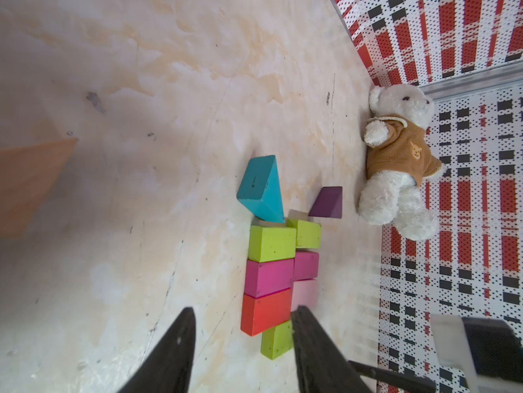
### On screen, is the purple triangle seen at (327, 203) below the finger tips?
No

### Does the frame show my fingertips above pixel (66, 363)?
Yes

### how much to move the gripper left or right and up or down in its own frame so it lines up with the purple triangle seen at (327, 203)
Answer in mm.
Right by 111 millimetres and down by 54 millimetres

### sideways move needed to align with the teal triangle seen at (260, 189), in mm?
Right by 14 millimetres

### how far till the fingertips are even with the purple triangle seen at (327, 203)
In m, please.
0.192 metres

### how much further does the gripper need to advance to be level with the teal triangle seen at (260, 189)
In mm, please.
101 millimetres

